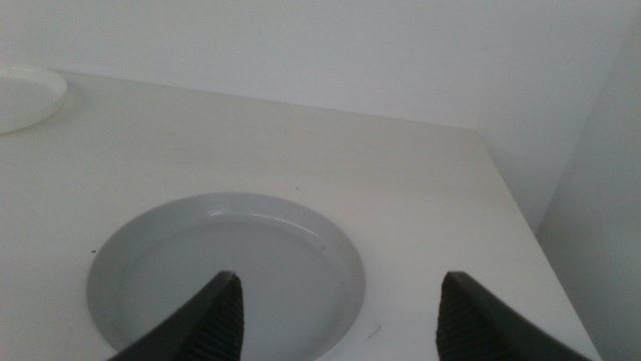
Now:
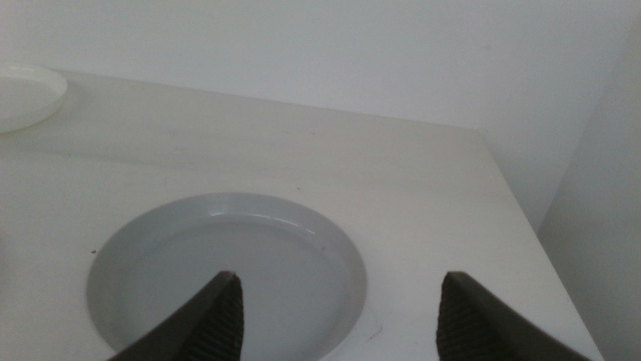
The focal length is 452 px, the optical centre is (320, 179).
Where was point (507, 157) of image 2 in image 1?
[505, 158]
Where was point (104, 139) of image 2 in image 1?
[104, 140]
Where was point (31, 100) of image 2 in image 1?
[31, 101]
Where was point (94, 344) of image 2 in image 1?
[94, 343]
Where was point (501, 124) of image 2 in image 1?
[499, 125]
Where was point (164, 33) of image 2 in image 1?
[164, 34]
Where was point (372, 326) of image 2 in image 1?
[371, 325]
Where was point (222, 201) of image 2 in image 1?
[222, 201]
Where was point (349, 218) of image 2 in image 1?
[348, 218]
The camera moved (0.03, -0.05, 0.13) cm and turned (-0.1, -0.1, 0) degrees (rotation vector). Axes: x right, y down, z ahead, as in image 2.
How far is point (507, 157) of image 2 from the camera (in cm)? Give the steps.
In image 1: (505, 158)
Lens distortion: small
Without the rotation = (505, 158) rotated by (0.1, 0.1, 0) degrees = (506, 157)
Parallax in x = 506 - 507 = -1 px, too small to triangulate
Depth: about 66.3 cm
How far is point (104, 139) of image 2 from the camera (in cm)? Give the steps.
In image 1: (104, 140)
Lens distortion: small
Without the rotation = (104, 140) rotated by (0.1, 0.1, 0) degrees = (105, 139)
Parallax in x = 105 - 104 = 1 px, too small to triangulate
Depth: about 47.7 cm
